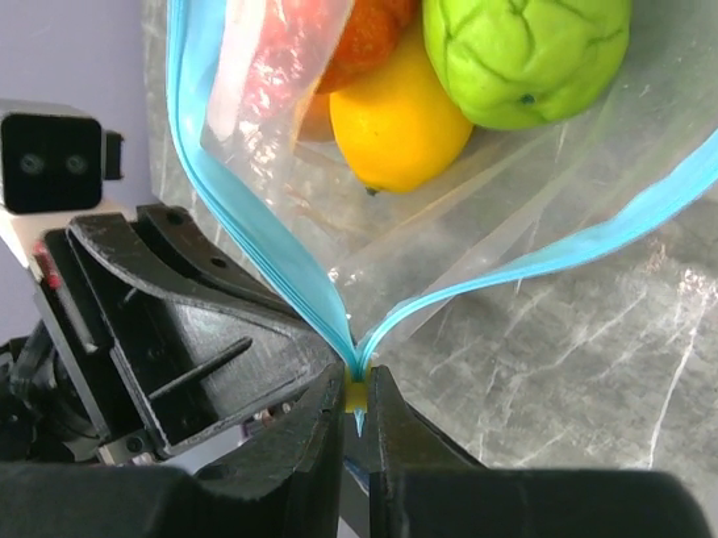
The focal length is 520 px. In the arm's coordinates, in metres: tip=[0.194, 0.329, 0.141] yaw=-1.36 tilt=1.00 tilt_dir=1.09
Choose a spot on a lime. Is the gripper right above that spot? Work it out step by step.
Lime: pixel (524, 53)
Where the gripper would land: (590, 299)
Error right in the picture ≈ 0.007 m (measured parallel to the ground, though from here the point appears left of the landing spot)
Error up in the picture ≈ 0.091 m
Picture right, in the arm's axes = (cos(yaw), sin(yaw)) = (cos(-1.36), sin(-1.36)) = (0.209, -0.978)
Picture up, in the arm's axes = (-sin(yaw), cos(yaw)) = (0.978, 0.209)
Move = error right * picture right + error up * picture up = 0.007 * (0.209, -0.978) + 0.091 * (0.978, 0.209) = (0.090, 0.012) m
New position = tip + move = (0.194, 0.329) + (0.090, 0.012) = (0.284, 0.341) m
Length of the move = sqrt(0.090^2 + 0.012^2) = 0.091 m
Lined up (within 0.02 m)? 0.091 >= 0.02, so no
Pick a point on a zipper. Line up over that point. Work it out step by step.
Zipper: pixel (307, 300)
Where the gripper would land: (590, 299)
Error right in the picture ≈ -0.008 m
Error up in the picture ≈ 0.023 m
Picture right, in the arm's axes = (cos(yaw), sin(yaw)) = (cos(-1.36), sin(-1.36)) = (0.209, -0.978)
Picture up, in the arm's axes = (-sin(yaw), cos(yaw)) = (0.978, 0.209)
Move = error right * picture right + error up * picture up = -0.008 * (0.209, -0.978) + 0.023 * (0.978, 0.209) = (0.021, 0.013) m
New position = tip + move = (0.194, 0.329) + (0.021, 0.013) = (0.215, 0.342) m
Length of the move = sqrt(0.021^2 + 0.013^2) = 0.025 m
Already lined up (within 0.02 m)? 0.025 >= 0.02, so no
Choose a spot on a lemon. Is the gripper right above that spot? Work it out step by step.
Lemon: pixel (392, 125)
Where the gripper would land: (590, 299)
Error right in the picture ≈ -0.060 m
Error up in the picture ≈ 0.072 m
Picture right, in the arm's axes = (cos(yaw), sin(yaw)) = (cos(-1.36), sin(-1.36)) = (0.209, -0.978)
Picture up, in the arm's axes = (-sin(yaw), cos(yaw)) = (0.978, 0.209)
Move = error right * picture right + error up * picture up = -0.060 * (0.209, -0.978) + 0.072 * (0.978, 0.209) = (0.058, 0.074) m
New position = tip + move = (0.194, 0.329) + (0.058, 0.074) = (0.252, 0.403) m
Length of the move = sqrt(0.058^2 + 0.074^2) = 0.094 m
Lined up (within 0.02 m)? 0.094 >= 0.02, so no
